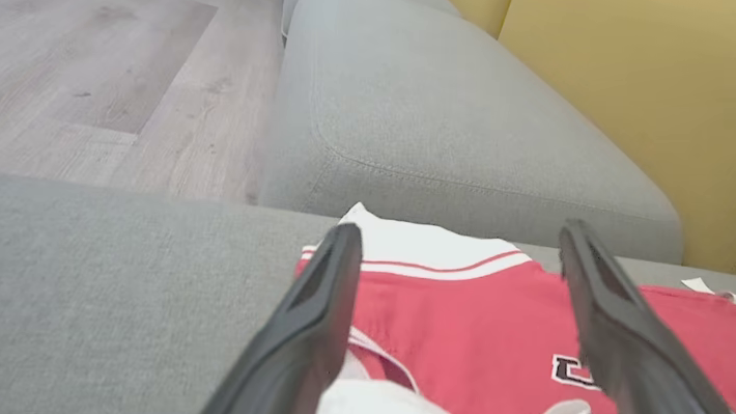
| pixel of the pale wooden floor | [0, 27] |
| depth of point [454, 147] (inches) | 24 |
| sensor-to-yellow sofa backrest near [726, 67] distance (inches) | 27 |
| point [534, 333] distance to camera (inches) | 11 |
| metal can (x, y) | Not in frame. |
